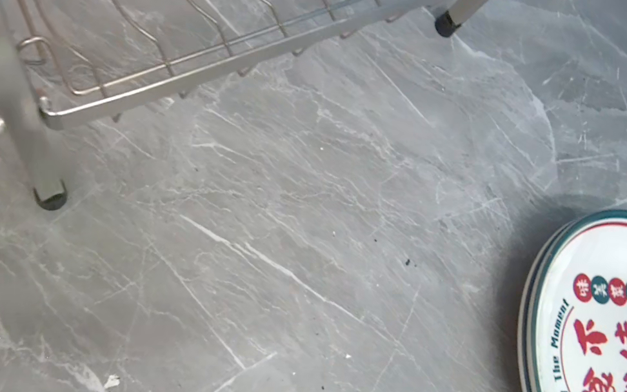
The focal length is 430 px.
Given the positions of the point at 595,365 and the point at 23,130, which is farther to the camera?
the point at 595,365

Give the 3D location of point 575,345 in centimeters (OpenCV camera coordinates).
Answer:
(16.8, 9.6, 32.8)

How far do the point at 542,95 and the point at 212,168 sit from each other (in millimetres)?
283

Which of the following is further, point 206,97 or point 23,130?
point 206,97

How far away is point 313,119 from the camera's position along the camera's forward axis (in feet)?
0.977

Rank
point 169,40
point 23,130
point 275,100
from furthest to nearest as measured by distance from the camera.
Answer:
point 275,100, point 169,40, point 23,130

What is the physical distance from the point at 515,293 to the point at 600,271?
0.067 metres

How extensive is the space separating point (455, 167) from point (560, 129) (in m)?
0.113

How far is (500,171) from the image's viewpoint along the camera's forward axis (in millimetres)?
361

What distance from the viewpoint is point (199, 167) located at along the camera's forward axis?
0.250 metres

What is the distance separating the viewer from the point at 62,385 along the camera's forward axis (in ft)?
0.599

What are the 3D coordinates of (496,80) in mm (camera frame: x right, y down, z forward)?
(132, -80, 387)

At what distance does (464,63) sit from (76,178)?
29.6cm

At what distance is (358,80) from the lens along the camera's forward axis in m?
0.324

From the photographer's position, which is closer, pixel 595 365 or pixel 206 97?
pixel 206 97

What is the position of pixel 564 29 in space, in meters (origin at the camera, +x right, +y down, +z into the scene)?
(0.200, -0.126, 0.442)

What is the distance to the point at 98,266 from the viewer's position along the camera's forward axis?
207mm

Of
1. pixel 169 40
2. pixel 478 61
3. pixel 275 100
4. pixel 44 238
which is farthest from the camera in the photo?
pixel 478 61

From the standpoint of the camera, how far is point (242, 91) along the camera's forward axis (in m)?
0.278

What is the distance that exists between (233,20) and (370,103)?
0.106 m

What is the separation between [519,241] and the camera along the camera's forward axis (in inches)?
13.76

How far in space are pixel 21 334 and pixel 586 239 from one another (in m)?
0.358

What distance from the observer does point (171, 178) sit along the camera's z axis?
0.240 metres
